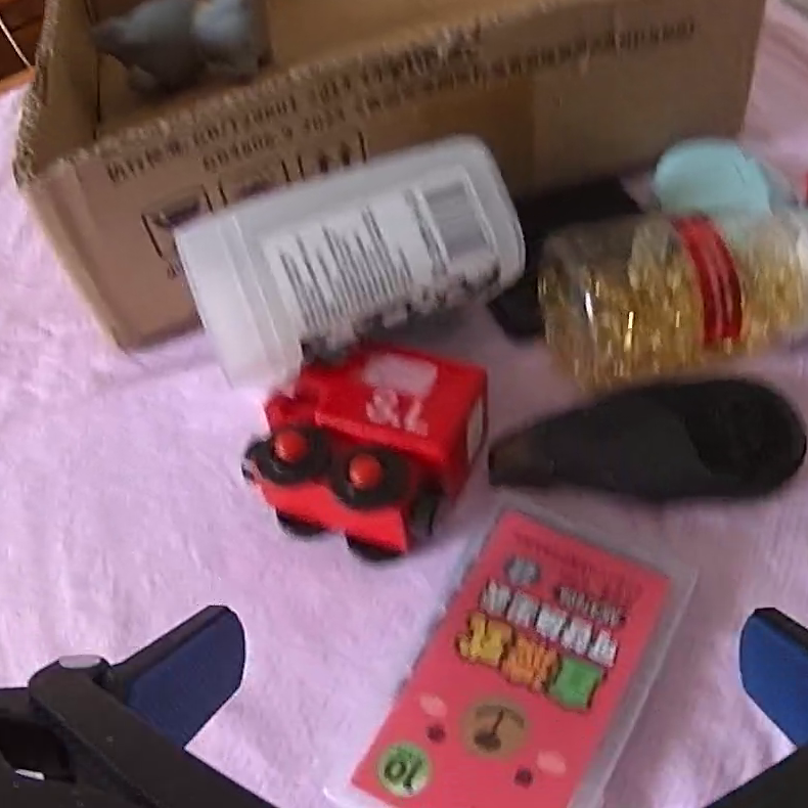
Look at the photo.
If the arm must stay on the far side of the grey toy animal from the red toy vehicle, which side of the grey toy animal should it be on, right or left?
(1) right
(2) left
(2) left
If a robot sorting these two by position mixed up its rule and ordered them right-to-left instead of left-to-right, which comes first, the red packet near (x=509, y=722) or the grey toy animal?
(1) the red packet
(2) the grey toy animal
(1) the red packet
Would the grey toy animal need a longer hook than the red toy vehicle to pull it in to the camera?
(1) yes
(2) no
(1) yes
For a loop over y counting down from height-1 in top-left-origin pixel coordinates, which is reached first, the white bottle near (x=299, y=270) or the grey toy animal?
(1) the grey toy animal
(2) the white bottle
(2) the white bottle
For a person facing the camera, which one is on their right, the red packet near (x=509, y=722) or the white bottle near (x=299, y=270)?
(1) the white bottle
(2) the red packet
(1) the white bottle
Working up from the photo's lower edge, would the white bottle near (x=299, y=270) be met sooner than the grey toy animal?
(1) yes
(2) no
(1) yes
